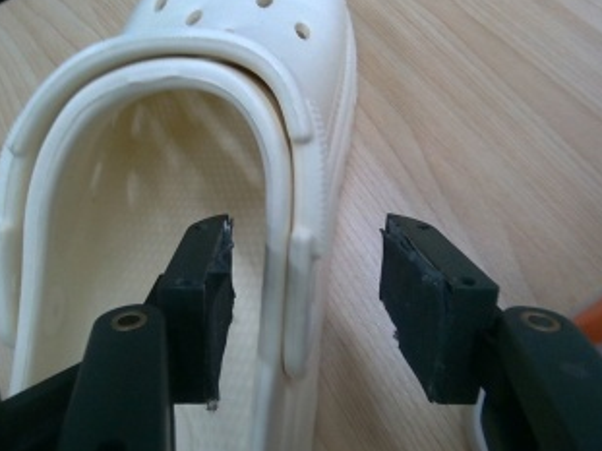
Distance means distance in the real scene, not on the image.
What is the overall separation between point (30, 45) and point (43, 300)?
0.209 meters

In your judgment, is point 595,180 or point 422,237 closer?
point 422,237

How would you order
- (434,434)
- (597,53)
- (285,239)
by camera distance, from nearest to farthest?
(285,239) < (434,434) < (597,53)

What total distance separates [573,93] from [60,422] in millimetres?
223

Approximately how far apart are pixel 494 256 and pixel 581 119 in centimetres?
7.6

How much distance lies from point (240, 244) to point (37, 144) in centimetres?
8.7

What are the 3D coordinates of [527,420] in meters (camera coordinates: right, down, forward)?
(0.033, 0.028, 0.063)

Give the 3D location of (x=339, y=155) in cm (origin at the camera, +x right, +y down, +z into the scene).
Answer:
(1.6, -2.9, 17.4)

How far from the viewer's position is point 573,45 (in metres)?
0.203

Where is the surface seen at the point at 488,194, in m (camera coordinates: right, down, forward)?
(0.077, -0.013, 0.179)

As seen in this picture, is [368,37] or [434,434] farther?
[368,37]

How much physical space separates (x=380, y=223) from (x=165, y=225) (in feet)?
0.290

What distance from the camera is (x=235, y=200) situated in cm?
16.7

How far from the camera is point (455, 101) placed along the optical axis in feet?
0.648

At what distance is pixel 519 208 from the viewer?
17.5 centimetres

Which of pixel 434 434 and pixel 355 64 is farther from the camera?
pixel 355 64

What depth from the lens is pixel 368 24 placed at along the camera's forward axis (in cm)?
22.2

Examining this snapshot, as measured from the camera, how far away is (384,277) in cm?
10.9

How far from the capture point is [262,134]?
91mm

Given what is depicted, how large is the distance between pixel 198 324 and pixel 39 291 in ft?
0.218

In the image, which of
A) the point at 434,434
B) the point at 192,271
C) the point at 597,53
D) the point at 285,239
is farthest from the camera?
the point at 597,53

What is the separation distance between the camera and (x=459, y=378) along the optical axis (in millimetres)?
80

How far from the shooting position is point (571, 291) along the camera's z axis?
0.161 meters
